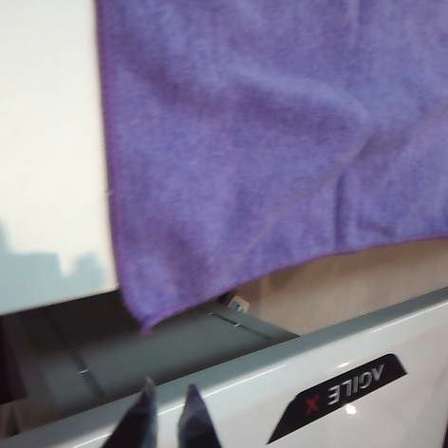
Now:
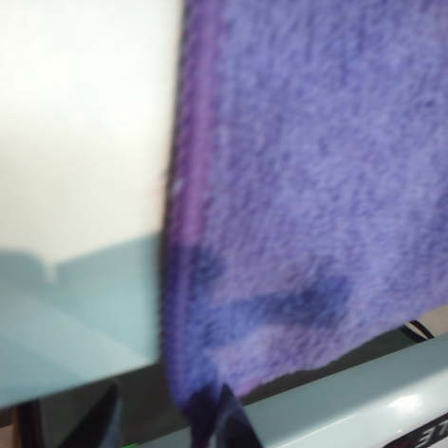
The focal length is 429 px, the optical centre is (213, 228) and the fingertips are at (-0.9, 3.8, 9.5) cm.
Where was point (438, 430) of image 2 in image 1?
[344, 389]
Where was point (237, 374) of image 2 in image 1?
[162, 302]
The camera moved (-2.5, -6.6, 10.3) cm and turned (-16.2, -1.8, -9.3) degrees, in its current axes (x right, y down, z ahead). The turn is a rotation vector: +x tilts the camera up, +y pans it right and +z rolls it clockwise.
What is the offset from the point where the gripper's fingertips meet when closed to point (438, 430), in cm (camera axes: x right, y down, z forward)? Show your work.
Same point in image 1: (344, 389)
Lens distortion: small
With the camera's turn undone = (344, 389) rotated by (16.2, 1.8, 9.3) degrees = (333, 281)
Disparity in y = 281 − 430 = -149 px
Pixels from centre = 281 − 228 = 53 px
Depth = (focal length × move down − pixels from centre × move ahead) ÷ disparity = (429 × (-6.6) − 53 × 10.3) ÷ (-149) = (-2831.4 − 545.9) ÷ (-149) = -3377.3 ÷ (-149) = 22.7 cm
Right of the camera = (x − centre x) × depth ÷ focal length = (438 − 213) × 22.7 ÷ 429 = 11.9 cm
Down from the camera = (y − centre y) × depth ÷ focal length = (430 − 228) × 22.7 ÷ 429 = 10.7 cm
Offset = (right, down, depth) − fingertips = (11.9, 10.7, 22.7) − (-0.9, 3.8, 9.5) = (12.8, 6.9, 13.2) cm
Between the fingers? no
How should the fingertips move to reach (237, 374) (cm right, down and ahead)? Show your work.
Same point in image 1: (162, 302)
Lens distortion: small
With the camera's turn undone = (162, 302) rotated by (16.2, 1.8, 9.3) degrees = (175, 172)
Disparity in y = 172 − 374 = -202 px
Pixels from centre = 172 − 228 = -56 px
Depth = (focal length × move down − pixels from centre × move ahead) ÷ disparity = (429 × (-6.6) − (-56) × 10.3) ÷ (-202) = (-2831.4 − (-576.8)) ÷ (-202) = -2254.6 ÷ (-202) = 11.2 cm
Right of the camera = (x − centre x) × depth ÷ focal length = (237 − 213) × 11.2 ÷ 429 = 0.6 cm
Down from the camera = (y − centre y) × depth ÷ focal length = (374 − 228) × 11.2 ÷ 429 = 3.8 cm
Offset = (right, down, depth) − fingertips = (0.6, 3.8, 11.2) − (-0.9, 3.8, 9.5) = (1.5, 0.0, 1.7) cm
Between the fingers? maybe
